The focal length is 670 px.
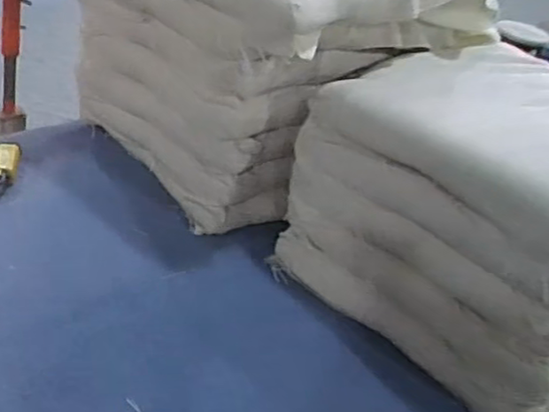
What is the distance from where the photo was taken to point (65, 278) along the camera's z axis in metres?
0.994

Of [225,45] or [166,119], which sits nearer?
[225,45]

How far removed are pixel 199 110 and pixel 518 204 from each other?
50.6cm

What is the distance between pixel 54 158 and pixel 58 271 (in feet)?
1.209

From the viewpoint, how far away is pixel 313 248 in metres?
1.143

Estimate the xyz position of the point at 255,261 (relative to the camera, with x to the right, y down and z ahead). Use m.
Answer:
(-0.037, 0.097, 1.183)

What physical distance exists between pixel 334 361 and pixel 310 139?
342 mm

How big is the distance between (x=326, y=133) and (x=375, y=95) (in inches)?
3.61

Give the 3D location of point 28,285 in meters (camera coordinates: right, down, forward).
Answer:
(-0.361, 0.118, 0.941)

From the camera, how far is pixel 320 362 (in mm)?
1036

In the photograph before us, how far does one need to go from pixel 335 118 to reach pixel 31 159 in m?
0.608

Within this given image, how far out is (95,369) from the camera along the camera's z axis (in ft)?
2.867

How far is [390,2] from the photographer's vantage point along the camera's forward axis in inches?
42.95

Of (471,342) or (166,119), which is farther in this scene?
(166,119)

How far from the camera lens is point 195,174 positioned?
3.890 feet

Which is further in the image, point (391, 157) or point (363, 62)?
point (363, 62)

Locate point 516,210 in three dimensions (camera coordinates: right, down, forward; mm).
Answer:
(269, 7, 876)

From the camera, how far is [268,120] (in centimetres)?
113.7

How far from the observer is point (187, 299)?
3.485 feet

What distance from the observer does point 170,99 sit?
3.862 feet
